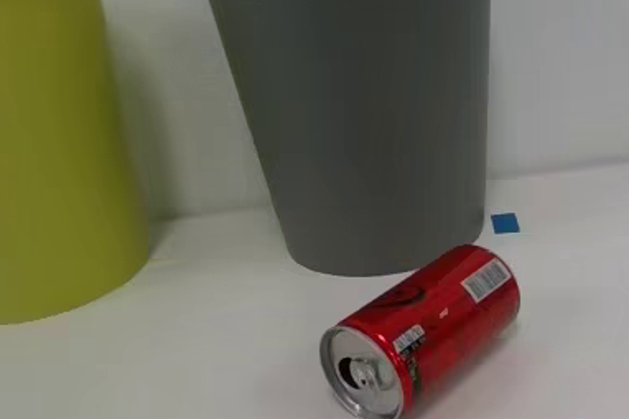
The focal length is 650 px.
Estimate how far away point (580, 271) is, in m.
0.41
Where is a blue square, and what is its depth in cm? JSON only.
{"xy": [501, 223], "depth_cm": 50.0}
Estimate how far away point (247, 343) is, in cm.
39.7
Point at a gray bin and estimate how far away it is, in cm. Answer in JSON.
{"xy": [361, 78], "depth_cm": 37.9}
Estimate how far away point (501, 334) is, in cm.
36.3
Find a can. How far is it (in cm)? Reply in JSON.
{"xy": [377, 363], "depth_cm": 29.1}
